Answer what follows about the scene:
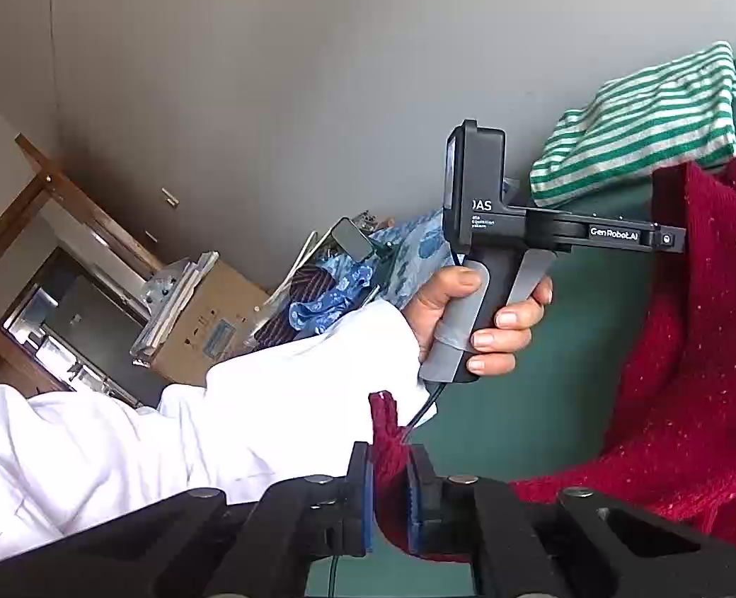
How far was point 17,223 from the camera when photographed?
1.928 meters

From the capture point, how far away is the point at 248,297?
135.8 cm

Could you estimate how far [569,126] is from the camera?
23.28 inches

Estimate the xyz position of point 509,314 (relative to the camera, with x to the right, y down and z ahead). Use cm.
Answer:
(9.7, 1.0, 35.1)

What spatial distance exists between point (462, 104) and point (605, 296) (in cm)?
52.1

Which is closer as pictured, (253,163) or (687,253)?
(687,253)

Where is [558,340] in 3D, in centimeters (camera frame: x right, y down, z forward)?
(16.3, 3.4, 43.0)

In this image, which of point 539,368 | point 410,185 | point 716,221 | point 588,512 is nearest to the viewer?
point 588,512

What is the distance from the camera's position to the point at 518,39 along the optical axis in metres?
0.668

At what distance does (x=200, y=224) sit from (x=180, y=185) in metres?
0.194

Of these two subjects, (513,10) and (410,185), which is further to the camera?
(410,185)

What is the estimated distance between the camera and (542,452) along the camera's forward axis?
14.00 inches

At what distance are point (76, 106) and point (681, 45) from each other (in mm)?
1720

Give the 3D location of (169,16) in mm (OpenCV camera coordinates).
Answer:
(-435, -619, 969)

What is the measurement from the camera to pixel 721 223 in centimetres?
29.9

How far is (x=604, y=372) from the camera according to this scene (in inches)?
14.23

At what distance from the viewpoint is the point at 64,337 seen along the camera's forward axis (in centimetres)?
310.1

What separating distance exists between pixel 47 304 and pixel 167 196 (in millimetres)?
2053

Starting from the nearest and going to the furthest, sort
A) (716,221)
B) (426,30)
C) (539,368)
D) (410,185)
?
(716,221)
(539,368)
(426,30)
(410,185)

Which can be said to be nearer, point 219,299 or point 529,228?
point 529,228

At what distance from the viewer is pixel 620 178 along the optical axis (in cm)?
48.8

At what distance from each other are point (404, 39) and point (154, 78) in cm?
74.5

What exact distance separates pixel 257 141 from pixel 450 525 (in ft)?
3.995
